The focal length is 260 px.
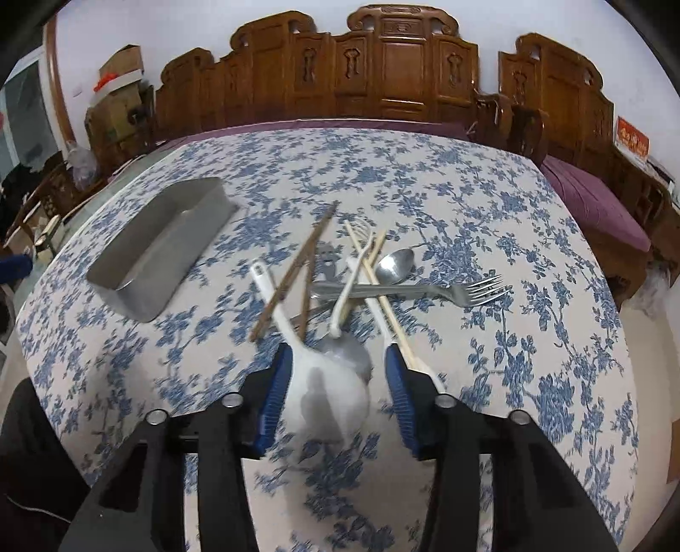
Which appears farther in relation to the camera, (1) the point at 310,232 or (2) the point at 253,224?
(2) the point at 253,224

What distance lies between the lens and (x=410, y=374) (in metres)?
0.096

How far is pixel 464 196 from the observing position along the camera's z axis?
0.332 m

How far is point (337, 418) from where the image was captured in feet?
0.500

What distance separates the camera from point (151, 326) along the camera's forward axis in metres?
0.220

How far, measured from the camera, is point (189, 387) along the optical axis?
0.585 ft

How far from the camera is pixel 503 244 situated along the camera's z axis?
0.862ft

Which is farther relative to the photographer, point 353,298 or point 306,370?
point 353,298

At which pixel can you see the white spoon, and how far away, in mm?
[325,397], 156 mm

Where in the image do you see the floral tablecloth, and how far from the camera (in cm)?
(489, 204), 32.0 cm

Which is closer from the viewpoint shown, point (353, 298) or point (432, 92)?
point (353, 298)

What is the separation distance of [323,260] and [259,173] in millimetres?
272

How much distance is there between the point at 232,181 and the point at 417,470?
1.580 ft

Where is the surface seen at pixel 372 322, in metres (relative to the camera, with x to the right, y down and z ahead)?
(0.028, 0.029, 0.210)

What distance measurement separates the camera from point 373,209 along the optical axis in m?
0.316

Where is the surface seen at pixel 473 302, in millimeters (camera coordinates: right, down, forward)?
(121, 15, 213)

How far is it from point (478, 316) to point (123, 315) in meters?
0.370

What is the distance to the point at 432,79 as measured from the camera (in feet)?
2.791

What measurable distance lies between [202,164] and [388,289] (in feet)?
1.816

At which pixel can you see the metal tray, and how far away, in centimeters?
(162, 251), 22.2 centimeters
